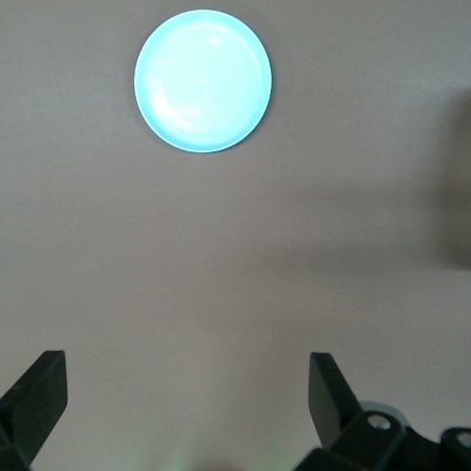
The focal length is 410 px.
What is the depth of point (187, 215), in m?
0.609
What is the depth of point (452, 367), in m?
0.630
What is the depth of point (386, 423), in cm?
10.4
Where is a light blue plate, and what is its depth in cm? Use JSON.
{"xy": [204, 70], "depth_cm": 56.3}
